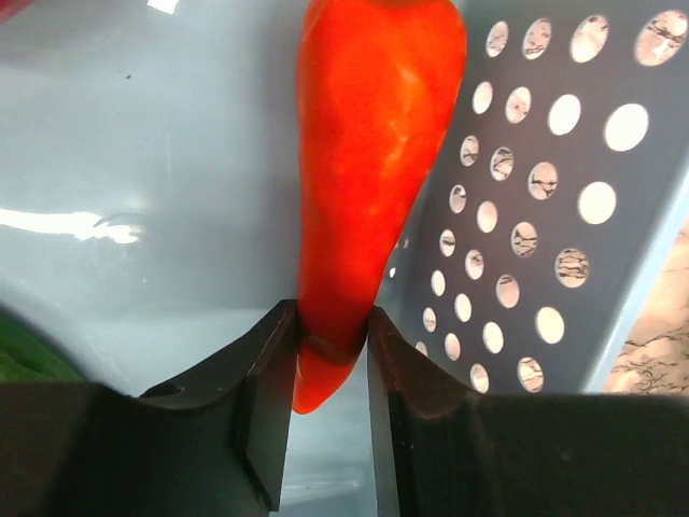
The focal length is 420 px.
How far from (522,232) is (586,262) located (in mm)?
20

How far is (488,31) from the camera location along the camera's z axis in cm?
11.9

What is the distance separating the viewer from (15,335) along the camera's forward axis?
0.13 metres

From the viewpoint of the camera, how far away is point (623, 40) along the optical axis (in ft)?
0.26

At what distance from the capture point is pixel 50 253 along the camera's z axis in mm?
130

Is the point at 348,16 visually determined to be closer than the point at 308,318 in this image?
Yes

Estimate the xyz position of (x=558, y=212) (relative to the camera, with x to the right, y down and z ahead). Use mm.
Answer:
(49, -12, 97)

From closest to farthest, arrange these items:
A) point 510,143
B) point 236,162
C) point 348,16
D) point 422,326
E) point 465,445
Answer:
point 465,445
point 348,16
point 510,143
point 236,162
point 422,326

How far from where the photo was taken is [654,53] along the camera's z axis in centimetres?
7.5

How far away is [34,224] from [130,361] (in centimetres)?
5.7

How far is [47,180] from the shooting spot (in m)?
0.12

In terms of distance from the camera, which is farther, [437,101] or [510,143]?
[510,143]

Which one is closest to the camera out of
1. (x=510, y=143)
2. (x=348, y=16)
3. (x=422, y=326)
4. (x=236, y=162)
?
(x=348, y=16)

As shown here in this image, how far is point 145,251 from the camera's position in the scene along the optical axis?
137mm

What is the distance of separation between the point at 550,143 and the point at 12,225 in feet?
0.49

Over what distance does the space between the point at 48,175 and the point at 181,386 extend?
87 mm

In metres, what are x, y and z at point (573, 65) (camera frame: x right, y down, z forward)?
(0.049, -0.043, 0.091)

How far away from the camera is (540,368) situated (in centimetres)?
10.3

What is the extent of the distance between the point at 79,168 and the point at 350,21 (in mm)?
90

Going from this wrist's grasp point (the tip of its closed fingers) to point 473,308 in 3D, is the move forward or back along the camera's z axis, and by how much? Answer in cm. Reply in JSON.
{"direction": "back", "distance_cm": 2.0}

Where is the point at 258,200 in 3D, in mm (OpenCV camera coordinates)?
(-29, -21, 139)

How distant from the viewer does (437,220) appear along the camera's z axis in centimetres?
14.8

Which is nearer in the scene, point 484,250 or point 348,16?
point 348,16

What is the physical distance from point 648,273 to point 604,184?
1.9 centimetres

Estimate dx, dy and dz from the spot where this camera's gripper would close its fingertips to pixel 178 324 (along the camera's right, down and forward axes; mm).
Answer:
(-55, 3, 3)

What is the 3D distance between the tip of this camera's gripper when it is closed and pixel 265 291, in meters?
0.03

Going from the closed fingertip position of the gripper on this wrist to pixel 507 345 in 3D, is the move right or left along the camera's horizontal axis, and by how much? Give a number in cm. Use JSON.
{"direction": "right", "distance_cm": 5.0}
